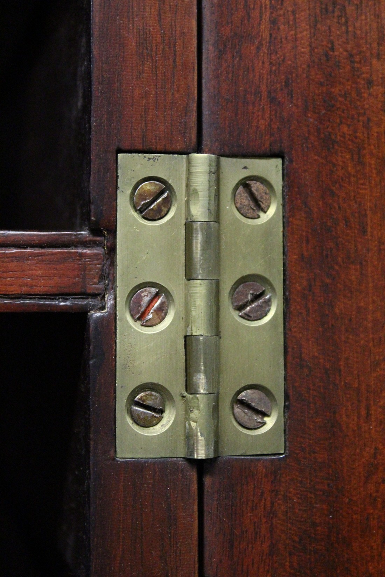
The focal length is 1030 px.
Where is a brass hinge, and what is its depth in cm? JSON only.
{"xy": [199, 306], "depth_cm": 21.6}
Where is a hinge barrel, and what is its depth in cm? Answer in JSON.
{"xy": [201, 307], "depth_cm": 21.6}
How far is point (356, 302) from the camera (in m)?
0.224
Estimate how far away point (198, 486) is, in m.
0.220
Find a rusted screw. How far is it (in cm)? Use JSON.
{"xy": [251, 408], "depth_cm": 22.0}
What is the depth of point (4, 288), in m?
0.215
